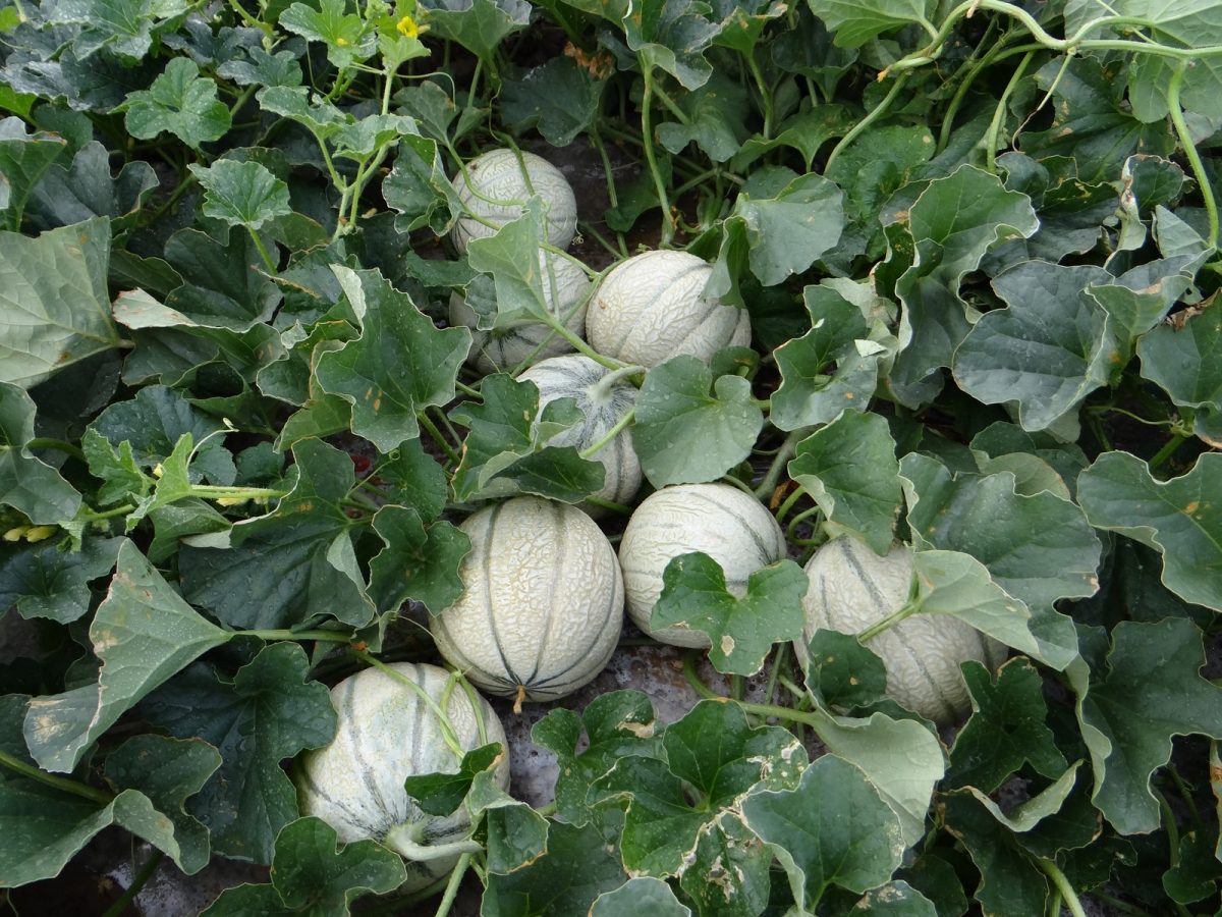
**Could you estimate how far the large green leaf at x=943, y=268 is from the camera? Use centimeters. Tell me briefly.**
It's 99.1 cm away.

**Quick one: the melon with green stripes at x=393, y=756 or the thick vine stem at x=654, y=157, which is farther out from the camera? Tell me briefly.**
Farther: the thick vine stem

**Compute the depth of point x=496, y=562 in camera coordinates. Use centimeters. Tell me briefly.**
Depth: 95.8 cm.

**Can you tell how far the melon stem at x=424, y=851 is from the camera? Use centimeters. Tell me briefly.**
Estimated at 88.9 cm.

